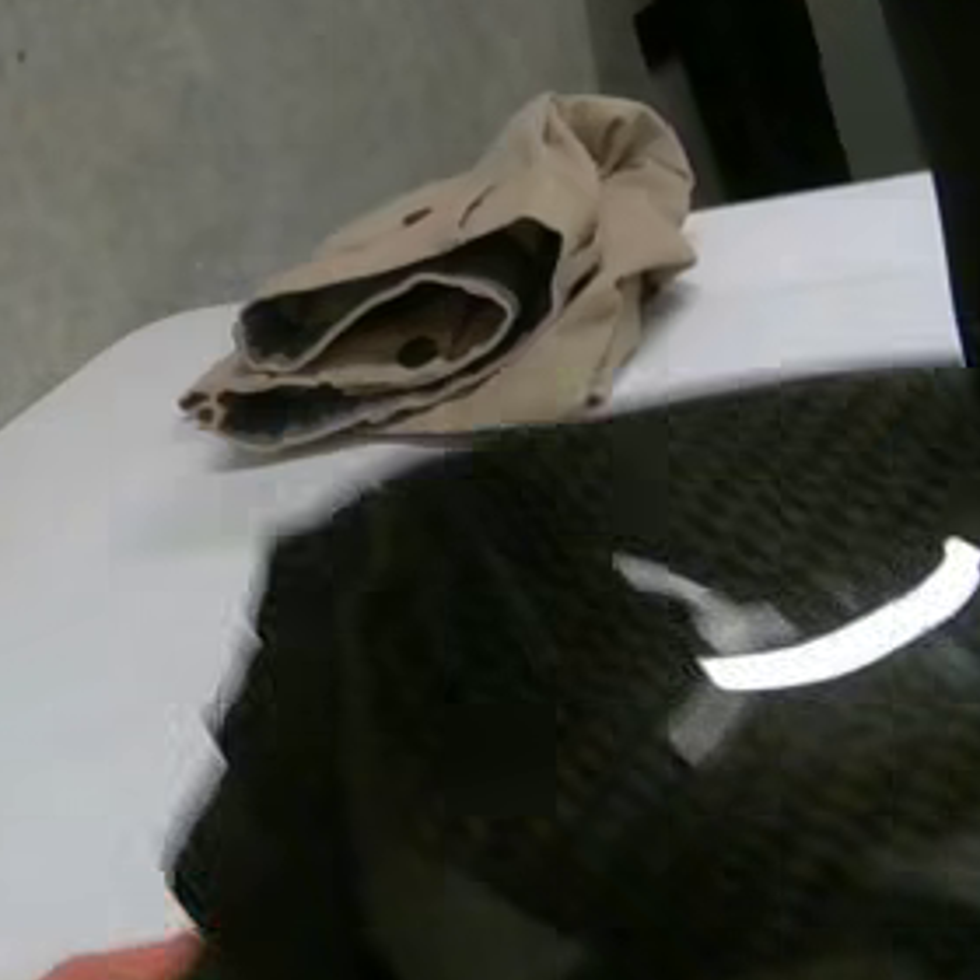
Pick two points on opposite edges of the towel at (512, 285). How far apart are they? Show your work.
Real size ≈ 25.5 cm
Endpoints: (273, 446), (689, 167)
Size in the image = √((689 − 273)² + (446 − 167)²) = 501 px
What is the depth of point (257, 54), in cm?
118.0
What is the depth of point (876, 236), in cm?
64.2
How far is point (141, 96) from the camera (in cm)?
105.6
